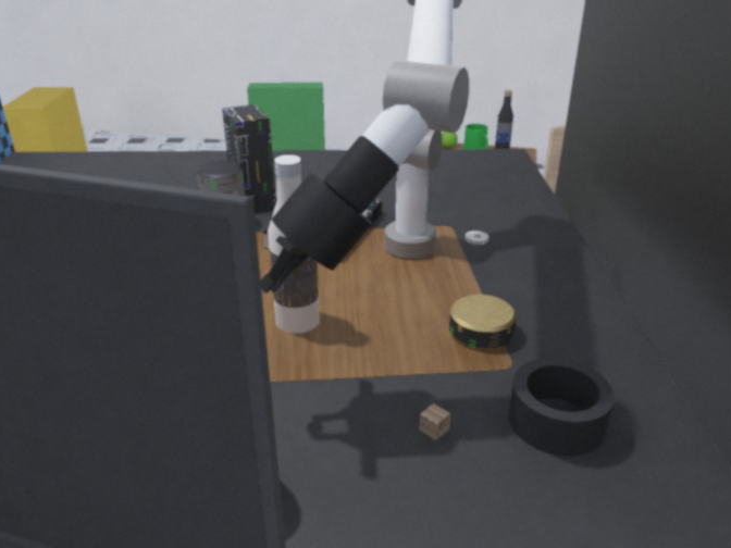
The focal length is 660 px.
I'd like the distance from the camera to the box @ (x=251, y=152). -> 1138 mm
What's the camera depth reading for the block @ (x=434, y=421)? -> 698 mm
Is the can @ (x=482, y=322) out past 390 mm from the camera? Answer yes or no. -> yes
Kindly provide the distance between the can @ (x=482, y=322) and the box @ (x=251, y=152). -> 533 mm
What's the camera's distance to pixel (x=254, y=142)? -> 1132 mm
